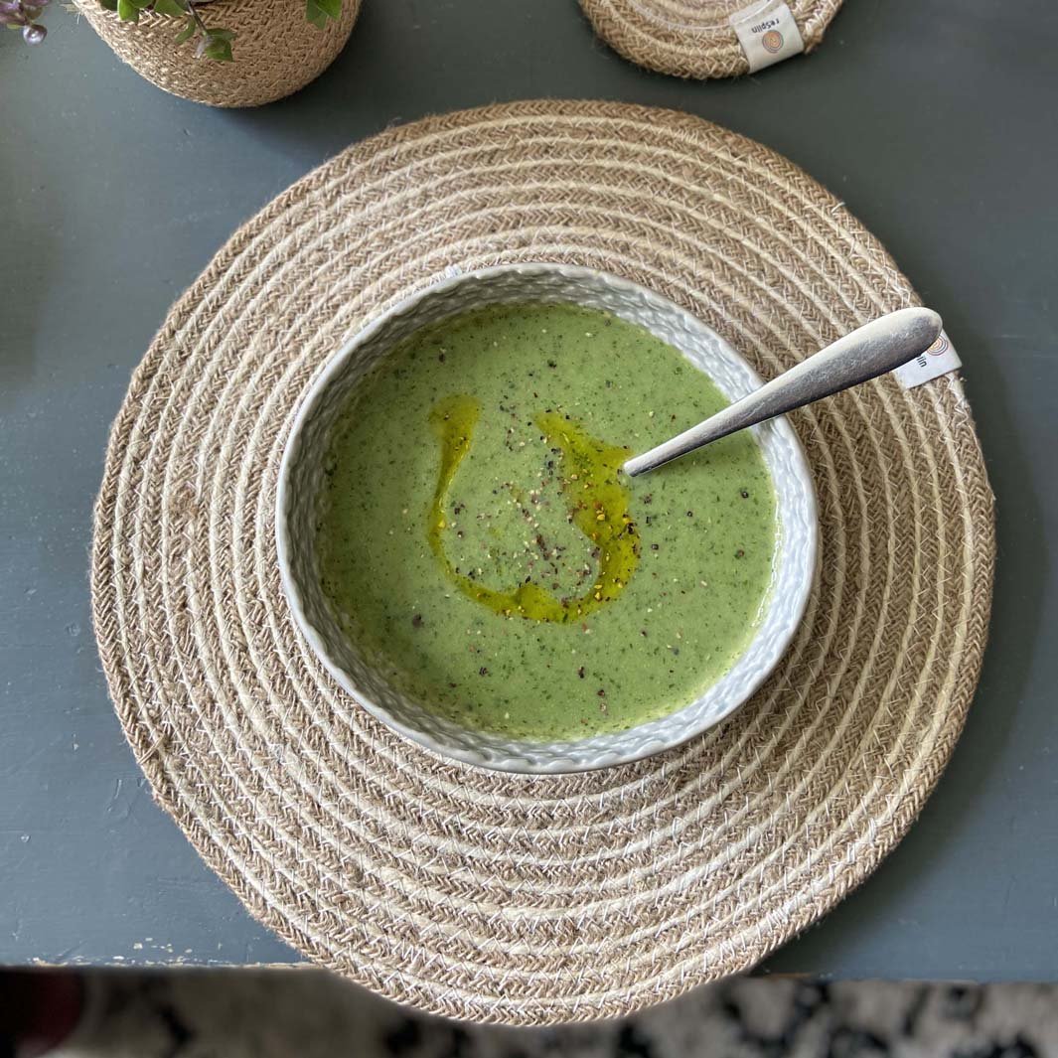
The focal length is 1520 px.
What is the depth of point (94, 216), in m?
0.516
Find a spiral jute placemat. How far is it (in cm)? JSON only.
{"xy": [505, 838], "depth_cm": 47.3}
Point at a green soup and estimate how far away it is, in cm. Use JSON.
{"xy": [541, 526], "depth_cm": 46.4}
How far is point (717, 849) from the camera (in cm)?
47.3
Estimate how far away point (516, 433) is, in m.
0.468
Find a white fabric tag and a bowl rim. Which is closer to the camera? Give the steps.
White fabric tag: pixel (929, 364), depth ≈ 48.9 cm
Bowl rim: pixel (524, 761), depth ≈ 43.8 cm
Comparison: 43.8 < 48.9
Closer to the camera: bowl rim
